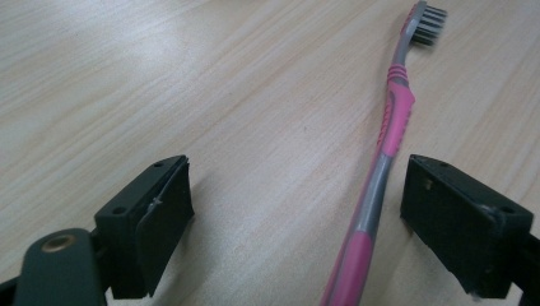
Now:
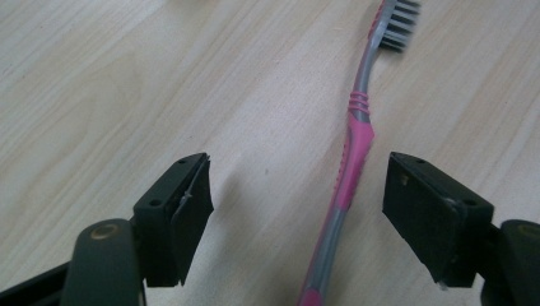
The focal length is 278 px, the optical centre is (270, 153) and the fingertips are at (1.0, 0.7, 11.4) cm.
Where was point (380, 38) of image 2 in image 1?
[414, 28]
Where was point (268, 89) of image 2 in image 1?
[308, 64]
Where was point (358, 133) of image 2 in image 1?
[400, 95]
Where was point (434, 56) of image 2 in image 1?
[462, 53]
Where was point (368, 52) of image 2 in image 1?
[404, 37]
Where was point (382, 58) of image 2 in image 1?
[414, 51]
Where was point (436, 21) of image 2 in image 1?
[459, 30]
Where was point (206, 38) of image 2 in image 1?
[253, 23]
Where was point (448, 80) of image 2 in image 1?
[478, 72]
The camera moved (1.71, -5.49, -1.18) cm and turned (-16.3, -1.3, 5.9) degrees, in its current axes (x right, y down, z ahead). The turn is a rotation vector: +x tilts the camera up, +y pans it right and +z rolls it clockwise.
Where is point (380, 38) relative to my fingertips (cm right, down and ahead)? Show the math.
Same point in image 1: (414, 28)
Lens distortion: small
With the camera's turn undone = (414, 28) rotated by (16.3, 1.3, -5.9) degrees = (432, -107)
Disparity in y = -107 − 38 = -145 px
Pixels from centre = -107 − 153 = -260 px
Depth = (focal length × move down − pixels from centre × move ahead) ÷ disparity = (278 × (-5.49) − (-260) × (-1.18)) ÷ (-145) = (-1526.22 − 306.8) ÷ (-145) = -1833.02 ÷ (-145) = 12.6 cm
Right of the camera = (x − centre x) × depth ÷ focal length = (380 − 270) × 12.6 ÷ 278 = 5.0 cm
Down from the camera = (y − centre y) × depth ÷ focal length = (38 − 153) × 12.6 ÷ 278 = -5.2 cm
Offset = (right, down, depth) − fingertips = (5.0, -5.2, 12.6) − (1.0, 0.7, 11.4) = (4.0, -5.9, 1.2) cm
Is that point where the fingertips would close? no
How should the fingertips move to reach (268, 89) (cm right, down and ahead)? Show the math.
Same point in image 1: (308, 64)
Lens distortion: small
With the camera's turn undone = (308, 64) rotated by (16.3, 1.3, -5.9) degrees = (305, -40)
Disparity in y = -40 − 89 = -129 px
Pixels from centre = -40 − 153 = -193 px
Depth = (focal length × move down − pixels from centre × move ahead) ÷ disparity = (278 × (-5.49) − (-193) × (-1.18)) ÷ (-129) = (-1526.22 − 227.74) ÷ (-129) = -1753.96 ÷ (-129) = 13.6 cm
Right of the camera = (x − centre x) × depth ÷ focal length = (268 − 270) × 13.6 ÷ 278 = -0.1 cm
Down from the camera = (y − centre y) × depth ÷ focal length = (89 − 153) × 13.6 ÷ 278 = -3.1 cm
Offset = (right, down, depth) − fingertips = (-0.1, -3.1, 13.6) − (1.0, 0.7, 11.4) = (-1.1, -3.8, 2.2) cm
Is that point where the fingertips would close? no
